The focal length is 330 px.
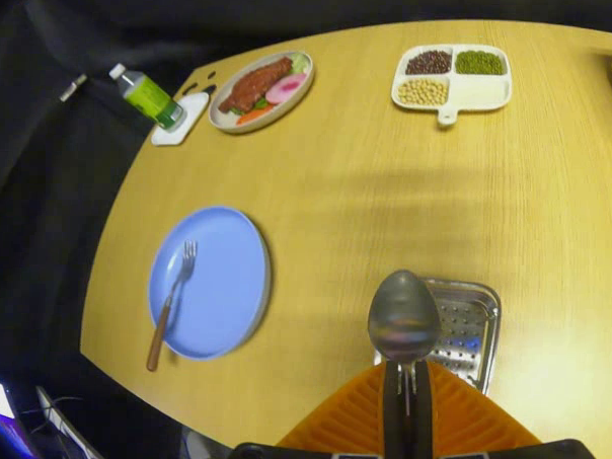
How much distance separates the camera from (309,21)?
23.73 inches

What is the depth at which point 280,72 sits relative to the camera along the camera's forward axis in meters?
0.533

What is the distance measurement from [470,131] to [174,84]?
36.77 inches

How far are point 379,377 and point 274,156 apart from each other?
1.320 feet

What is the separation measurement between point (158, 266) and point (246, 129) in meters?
0.271

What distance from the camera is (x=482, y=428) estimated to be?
73 mm

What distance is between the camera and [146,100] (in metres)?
0.567

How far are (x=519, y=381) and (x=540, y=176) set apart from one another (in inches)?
9.39

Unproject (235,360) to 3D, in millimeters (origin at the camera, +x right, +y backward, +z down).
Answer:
(-94, -367, 174)

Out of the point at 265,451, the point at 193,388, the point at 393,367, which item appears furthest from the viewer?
the point at 193,388

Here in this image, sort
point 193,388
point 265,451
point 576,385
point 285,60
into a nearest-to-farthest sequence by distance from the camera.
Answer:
point 265,451 < point 576,385 < point 193,388 < point 285,60

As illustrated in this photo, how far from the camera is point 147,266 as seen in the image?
1.686ft

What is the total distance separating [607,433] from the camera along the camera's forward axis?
0.473ft

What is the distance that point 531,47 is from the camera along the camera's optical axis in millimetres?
353

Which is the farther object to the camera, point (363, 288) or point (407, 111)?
point (407, 111)

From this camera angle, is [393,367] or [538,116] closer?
[393,367]

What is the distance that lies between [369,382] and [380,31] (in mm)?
652

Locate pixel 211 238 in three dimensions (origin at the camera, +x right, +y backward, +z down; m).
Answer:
(-0.131, -0.444, 0.013)

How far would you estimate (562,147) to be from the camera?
0.275m

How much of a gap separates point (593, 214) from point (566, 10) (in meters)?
0.526

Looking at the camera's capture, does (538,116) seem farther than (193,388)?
No

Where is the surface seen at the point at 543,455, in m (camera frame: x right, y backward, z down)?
(0.050, -0.046, 0.064)

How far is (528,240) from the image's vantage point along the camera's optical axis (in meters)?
0.260
